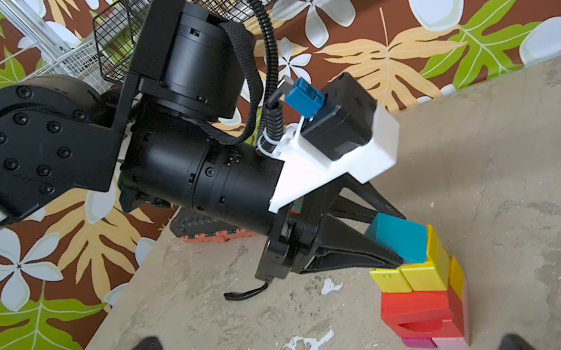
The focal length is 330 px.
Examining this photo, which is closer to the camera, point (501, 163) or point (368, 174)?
point (368, 174)

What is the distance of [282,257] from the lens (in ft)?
0.706

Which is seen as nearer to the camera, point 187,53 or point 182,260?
point 187,53

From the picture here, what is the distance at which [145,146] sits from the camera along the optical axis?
23.2 centimetres

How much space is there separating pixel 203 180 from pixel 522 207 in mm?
321

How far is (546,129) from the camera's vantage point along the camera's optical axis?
364 millimetres

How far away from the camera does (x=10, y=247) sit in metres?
0.730

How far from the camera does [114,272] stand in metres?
0.851

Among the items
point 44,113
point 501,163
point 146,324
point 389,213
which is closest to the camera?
point 44,113

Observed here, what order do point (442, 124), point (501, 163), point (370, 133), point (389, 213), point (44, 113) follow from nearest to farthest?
1. point (370, 133)
2. point (44, 113)
3. point (389, 213)
4. point (501, 163)
5. point (442, 124)

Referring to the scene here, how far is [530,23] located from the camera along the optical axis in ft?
1.472

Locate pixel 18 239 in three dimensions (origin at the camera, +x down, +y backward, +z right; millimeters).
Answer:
(117, -741, -503)

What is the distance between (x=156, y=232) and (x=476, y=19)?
859mm

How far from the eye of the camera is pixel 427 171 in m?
0.445

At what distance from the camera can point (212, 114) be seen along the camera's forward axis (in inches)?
9.02

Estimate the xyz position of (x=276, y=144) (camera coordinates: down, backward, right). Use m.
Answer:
(-0.017, -0.199, -0.001)

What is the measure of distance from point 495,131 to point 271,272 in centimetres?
36.6

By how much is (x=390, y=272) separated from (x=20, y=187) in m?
0.252

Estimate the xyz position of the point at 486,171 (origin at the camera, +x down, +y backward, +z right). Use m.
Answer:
(-0.004, -0.383, 0.257)

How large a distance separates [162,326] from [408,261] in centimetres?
49.8

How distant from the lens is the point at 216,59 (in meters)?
0.219

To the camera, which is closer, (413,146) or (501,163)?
(501,163)
